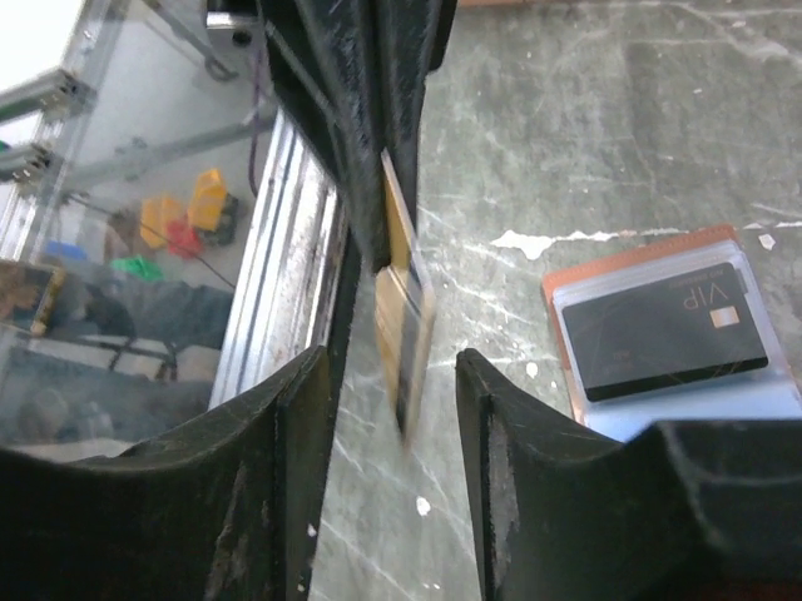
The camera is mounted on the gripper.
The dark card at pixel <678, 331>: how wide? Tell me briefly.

52 mm

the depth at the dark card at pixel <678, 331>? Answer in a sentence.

I'd estimate 248 mm.

